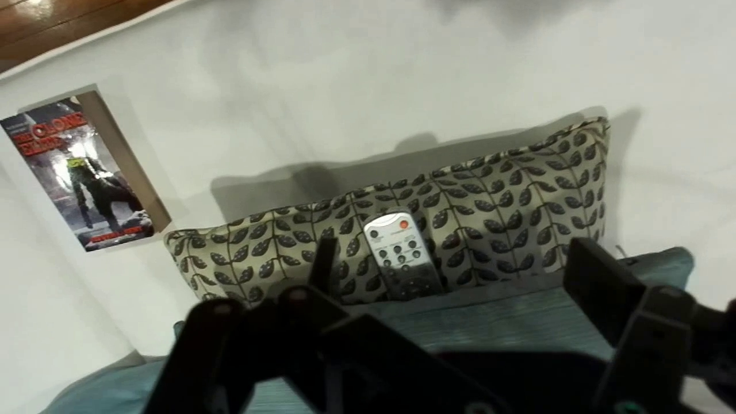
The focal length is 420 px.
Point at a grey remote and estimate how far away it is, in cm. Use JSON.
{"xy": [397, 244], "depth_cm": 37.3}
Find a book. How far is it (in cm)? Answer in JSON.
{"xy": [86, 177], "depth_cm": 47.6}
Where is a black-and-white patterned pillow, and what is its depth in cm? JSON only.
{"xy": [505, 230], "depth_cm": 39.8}
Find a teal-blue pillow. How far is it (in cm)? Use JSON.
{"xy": [488, 324], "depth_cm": 30.0}
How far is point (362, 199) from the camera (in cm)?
43.0
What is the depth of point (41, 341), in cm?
62.9
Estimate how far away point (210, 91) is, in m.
0.468
